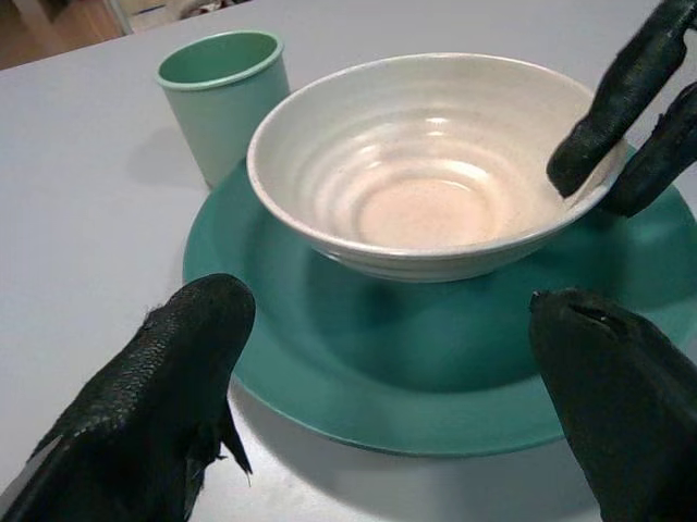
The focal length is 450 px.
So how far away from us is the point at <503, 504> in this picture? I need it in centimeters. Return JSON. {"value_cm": 15.3}
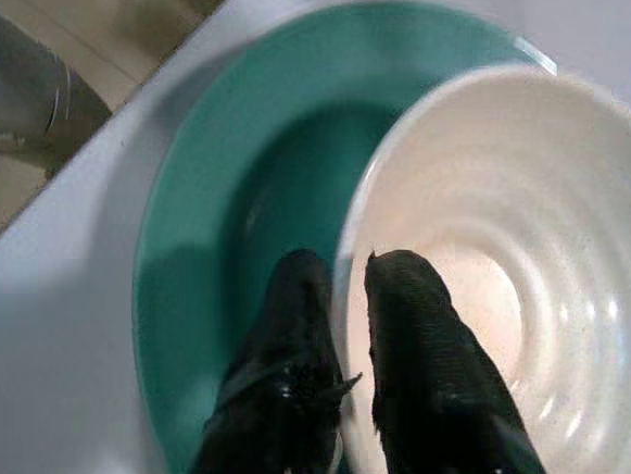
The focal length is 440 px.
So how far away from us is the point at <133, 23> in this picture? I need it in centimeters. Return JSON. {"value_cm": 83.4}
